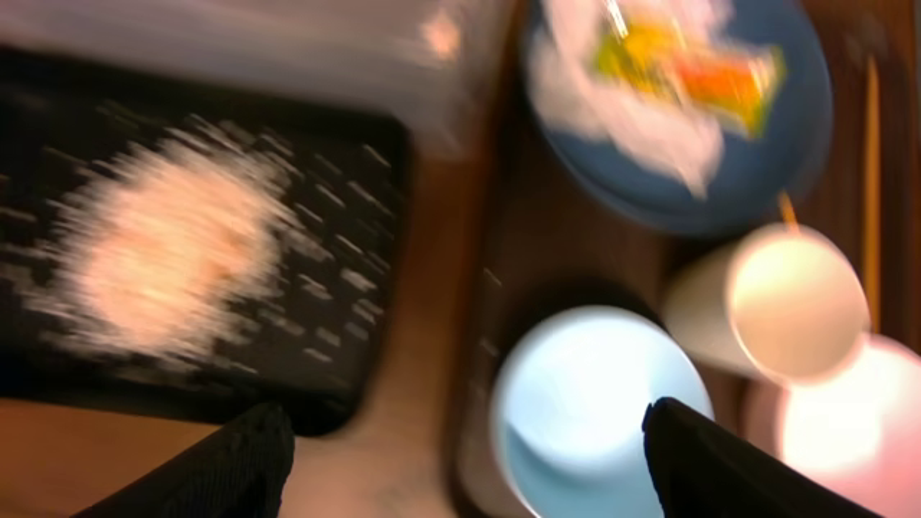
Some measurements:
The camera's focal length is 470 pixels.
If you had to point to where the cup isn't, would you point right or left of centre?
1. left 2. right
1.

Were the photo reflected across its vertical midline, where would the cup end up, right or left?
1. left 2. right
1.

